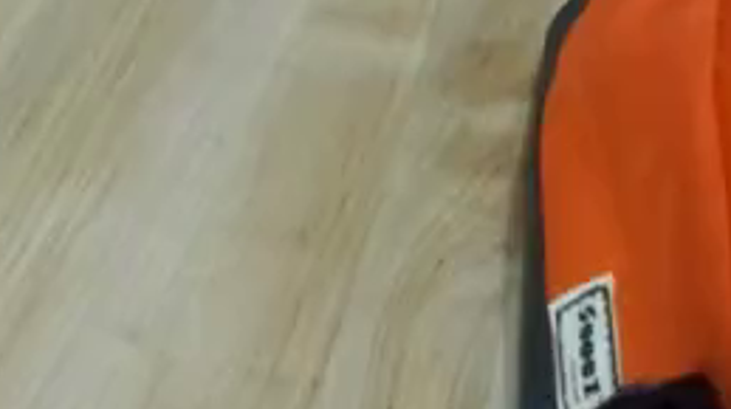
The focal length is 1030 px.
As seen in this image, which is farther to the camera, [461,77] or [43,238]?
[461,77]

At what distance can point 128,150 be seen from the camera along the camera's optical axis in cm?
34.4

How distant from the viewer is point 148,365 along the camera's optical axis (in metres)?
0.292

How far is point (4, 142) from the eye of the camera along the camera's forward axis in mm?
351

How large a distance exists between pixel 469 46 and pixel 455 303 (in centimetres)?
10.5

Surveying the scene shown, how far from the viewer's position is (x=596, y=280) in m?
0.212

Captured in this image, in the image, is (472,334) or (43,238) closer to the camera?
(472,334)

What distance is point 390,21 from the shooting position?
370 mm

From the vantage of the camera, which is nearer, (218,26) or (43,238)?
(43,238)

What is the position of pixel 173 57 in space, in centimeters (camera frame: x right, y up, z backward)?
(-6.4, 4.9, -36.8)

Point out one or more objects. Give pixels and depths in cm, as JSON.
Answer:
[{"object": "orange fabric", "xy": [709, 145], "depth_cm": 19.6}]

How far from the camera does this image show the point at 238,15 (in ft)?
1.243

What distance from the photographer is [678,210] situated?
0.647ft

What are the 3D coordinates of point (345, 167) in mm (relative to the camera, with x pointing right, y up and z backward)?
(-6, 11, -330)

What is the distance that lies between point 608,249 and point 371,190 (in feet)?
0.402

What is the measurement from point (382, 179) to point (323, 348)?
0.063m

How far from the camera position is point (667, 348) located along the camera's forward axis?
190mm

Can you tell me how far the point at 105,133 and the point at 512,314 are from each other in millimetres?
148
